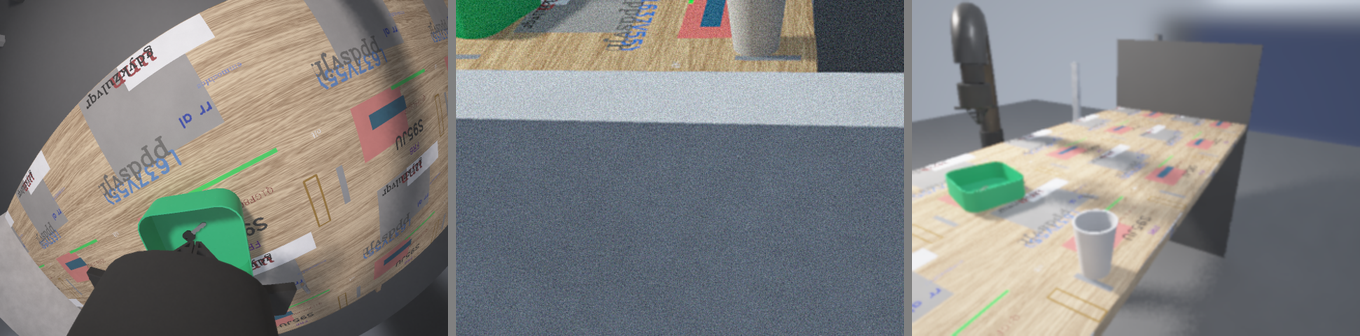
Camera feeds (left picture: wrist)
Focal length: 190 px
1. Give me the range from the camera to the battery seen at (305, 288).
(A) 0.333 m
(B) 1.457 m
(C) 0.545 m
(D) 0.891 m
A
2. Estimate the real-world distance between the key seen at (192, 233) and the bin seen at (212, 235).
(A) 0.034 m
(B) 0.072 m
A
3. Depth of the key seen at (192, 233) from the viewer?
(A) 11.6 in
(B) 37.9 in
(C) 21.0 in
A
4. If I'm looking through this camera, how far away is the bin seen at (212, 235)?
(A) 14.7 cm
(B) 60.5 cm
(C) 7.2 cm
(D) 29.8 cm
D
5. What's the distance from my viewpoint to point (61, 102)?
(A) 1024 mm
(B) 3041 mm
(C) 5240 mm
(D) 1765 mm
A
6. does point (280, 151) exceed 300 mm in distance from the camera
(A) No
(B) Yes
A
